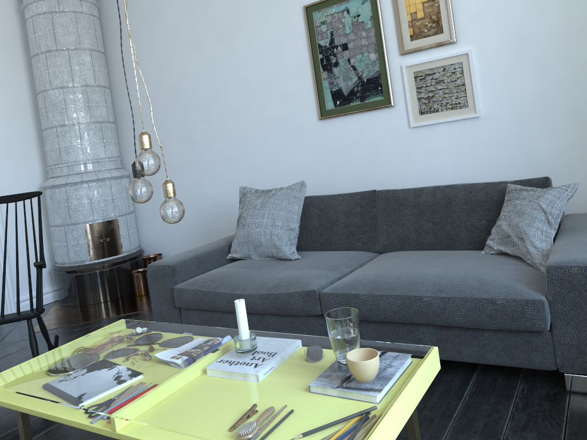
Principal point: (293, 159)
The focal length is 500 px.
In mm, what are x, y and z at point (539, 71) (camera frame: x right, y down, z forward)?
(1379, -494, 2835)

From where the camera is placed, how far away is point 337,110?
350cm

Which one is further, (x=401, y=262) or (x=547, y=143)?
(x=547, y=143)

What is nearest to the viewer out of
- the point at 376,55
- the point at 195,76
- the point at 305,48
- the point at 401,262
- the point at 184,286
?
the point at 401,262

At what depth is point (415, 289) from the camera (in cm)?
214

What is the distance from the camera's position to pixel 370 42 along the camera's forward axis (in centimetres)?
334

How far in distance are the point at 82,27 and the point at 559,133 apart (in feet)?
12.3

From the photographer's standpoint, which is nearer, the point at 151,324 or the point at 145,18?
the point at 145,18

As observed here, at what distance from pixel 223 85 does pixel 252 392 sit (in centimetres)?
800

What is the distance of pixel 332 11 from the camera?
3466 millimetres

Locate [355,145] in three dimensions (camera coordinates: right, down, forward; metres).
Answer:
(0.42, -0.10, 3.47)

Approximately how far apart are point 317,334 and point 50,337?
2097mm

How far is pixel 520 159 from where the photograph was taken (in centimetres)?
293

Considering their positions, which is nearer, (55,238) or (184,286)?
(184,286)

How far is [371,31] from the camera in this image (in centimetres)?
333

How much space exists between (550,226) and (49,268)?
4074mm

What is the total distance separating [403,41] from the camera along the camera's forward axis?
3216 mm

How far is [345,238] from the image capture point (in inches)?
121

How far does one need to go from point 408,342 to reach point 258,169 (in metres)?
2.05

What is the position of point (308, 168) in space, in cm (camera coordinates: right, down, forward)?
(11, 6, 369)

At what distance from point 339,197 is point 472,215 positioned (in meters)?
0.82

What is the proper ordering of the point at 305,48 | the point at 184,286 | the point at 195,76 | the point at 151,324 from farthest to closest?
the point at 151,324
the point at 195,76
the point at 305,48
the point at 184,286

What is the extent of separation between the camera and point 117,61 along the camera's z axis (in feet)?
15.3
